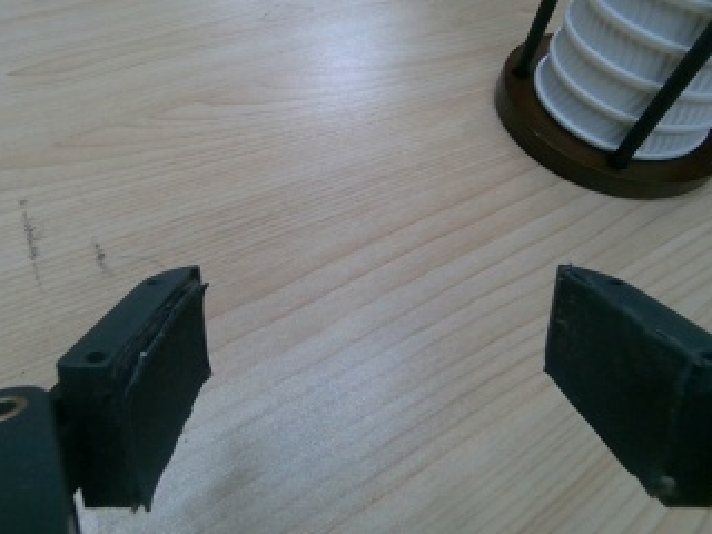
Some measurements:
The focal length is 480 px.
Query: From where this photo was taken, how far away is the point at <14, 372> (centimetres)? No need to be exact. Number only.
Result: 14
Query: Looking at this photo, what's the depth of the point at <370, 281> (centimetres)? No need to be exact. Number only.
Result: 17
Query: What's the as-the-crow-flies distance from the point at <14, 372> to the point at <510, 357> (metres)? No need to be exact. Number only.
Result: 0.16
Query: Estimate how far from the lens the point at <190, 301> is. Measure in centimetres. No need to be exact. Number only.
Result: 9
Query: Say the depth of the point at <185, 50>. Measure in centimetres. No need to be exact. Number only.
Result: 24
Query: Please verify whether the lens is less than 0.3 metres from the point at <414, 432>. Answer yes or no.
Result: Yes.
